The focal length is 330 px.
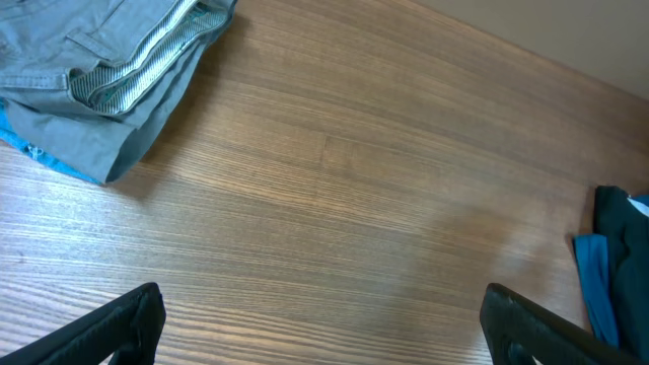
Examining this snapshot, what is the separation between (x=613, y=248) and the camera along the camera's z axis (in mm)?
490

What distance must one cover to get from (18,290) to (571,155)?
747 millimetres

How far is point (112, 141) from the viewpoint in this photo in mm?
272

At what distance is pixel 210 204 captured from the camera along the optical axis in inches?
13.89

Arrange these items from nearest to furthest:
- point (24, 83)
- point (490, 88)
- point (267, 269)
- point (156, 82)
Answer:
point (24, 83)
point (156, 82)
point (267, 269)
point (490, 88)

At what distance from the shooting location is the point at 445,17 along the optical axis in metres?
0.545

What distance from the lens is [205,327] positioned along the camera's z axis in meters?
0.321

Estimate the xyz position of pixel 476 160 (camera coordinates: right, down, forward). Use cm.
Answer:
(22.2, -3.3, 48.4)

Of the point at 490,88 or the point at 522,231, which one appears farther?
the point at 490,88

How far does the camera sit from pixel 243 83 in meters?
0.403

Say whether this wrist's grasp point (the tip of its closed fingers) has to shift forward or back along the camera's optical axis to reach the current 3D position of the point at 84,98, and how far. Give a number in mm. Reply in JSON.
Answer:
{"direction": "forward", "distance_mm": 163}

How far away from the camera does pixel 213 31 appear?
369 mm

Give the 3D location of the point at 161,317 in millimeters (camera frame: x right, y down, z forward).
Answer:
(-48, 39, 96)

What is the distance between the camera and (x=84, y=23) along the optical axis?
0.960 ft

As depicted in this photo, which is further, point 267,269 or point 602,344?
point 267,269

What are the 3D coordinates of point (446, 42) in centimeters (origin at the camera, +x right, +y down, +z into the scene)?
(19.7, -22.9, 53.1)

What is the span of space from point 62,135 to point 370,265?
325mm

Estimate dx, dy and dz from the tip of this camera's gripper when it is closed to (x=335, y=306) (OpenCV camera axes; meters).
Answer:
(0.012, 0.103, 0.269)

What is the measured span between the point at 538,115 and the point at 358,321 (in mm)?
462

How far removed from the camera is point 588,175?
1.811 feet

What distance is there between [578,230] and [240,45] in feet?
1.875

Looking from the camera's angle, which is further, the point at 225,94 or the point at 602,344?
the point at 225,94

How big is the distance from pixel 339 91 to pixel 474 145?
0.220 meters

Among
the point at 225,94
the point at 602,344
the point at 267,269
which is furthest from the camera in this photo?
the point at 225,94

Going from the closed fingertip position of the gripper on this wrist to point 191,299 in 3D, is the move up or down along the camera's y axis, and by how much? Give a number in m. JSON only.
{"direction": "down", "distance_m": 0.081}

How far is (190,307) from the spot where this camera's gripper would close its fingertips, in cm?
27.6

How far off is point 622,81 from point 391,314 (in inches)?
25.65
